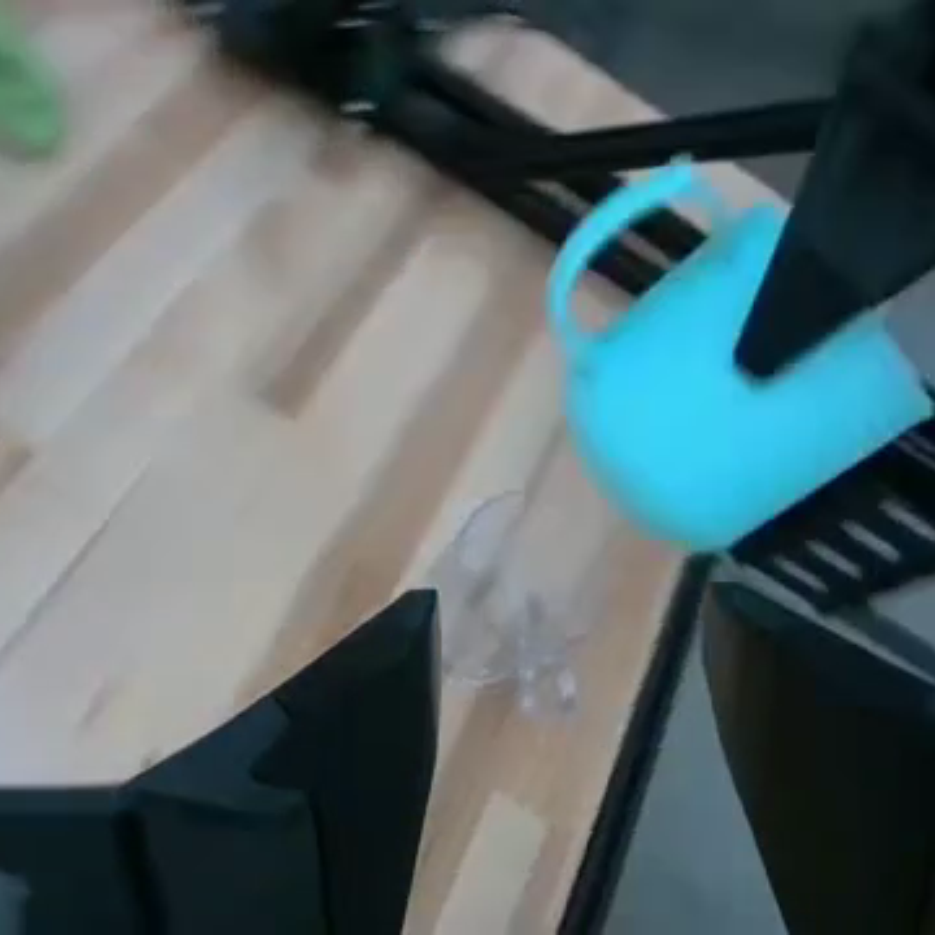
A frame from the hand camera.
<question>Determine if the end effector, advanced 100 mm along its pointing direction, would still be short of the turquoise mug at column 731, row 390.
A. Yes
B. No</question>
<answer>A. Yes</answer>
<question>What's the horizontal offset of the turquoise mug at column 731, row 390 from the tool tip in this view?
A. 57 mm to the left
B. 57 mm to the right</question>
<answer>B. 57 mm to the right</answer>
